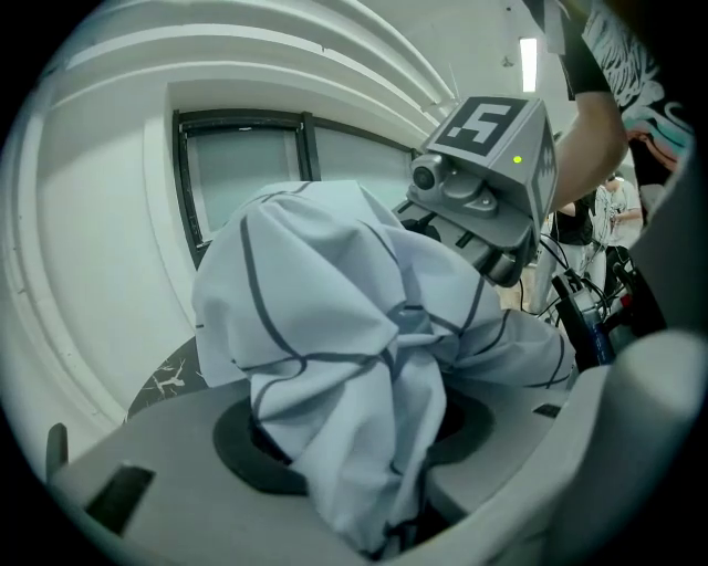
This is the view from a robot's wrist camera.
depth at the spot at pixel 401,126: 1.280 m.
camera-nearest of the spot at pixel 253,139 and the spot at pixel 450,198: The spot at pixel 450,198.
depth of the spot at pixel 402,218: 0.138 m.
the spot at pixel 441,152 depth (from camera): 0.091 m.
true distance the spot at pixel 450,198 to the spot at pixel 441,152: 0.035 m.
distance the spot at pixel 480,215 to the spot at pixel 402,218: 0.065 m.
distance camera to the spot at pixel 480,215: 0.086 m.
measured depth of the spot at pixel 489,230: 0.081 m.
